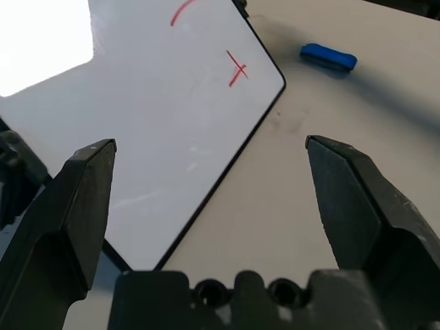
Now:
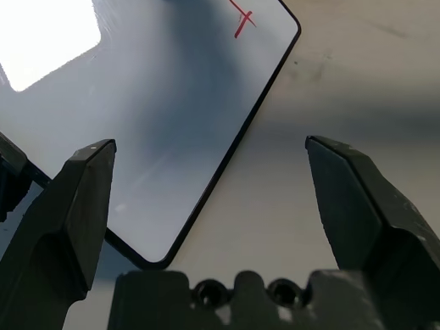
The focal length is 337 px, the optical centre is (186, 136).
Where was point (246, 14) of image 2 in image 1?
[240, 67]
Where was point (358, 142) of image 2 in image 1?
hidden
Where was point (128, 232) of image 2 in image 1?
[123, 246]
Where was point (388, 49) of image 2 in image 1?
[358, 112]
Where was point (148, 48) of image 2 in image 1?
[156, 87]
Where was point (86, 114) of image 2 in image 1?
[99, 138]
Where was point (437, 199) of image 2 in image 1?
hidden
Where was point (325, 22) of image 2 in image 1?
[307, 81]
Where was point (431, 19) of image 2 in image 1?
[395, 90]
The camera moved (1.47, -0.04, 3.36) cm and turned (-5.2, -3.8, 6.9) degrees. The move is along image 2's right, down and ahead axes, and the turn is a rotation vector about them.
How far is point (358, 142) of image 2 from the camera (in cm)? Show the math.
Same point in image 1: hidden, so can't triangulate
Depth by eye: about 25.2 cm
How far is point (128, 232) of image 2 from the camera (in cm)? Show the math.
Same point in image 1: (123, 246)
Lens distortion: small
Without the rotation = (123, 246) rotated by (5.2, 3.8, -6.9) degrees = (158, 217)
Shift in x = 158 - 128 = 30 px
Pixels from centre = 158 - 186 = -28 px
Depth = (focal length * move right - pixels from centre * move ahead) / shift = (337 * 1.47 - (-28) * 3.36) / 30 = (495.39 - (-94.08)) / 30 = 589.47 / 30 = 19.6 cm
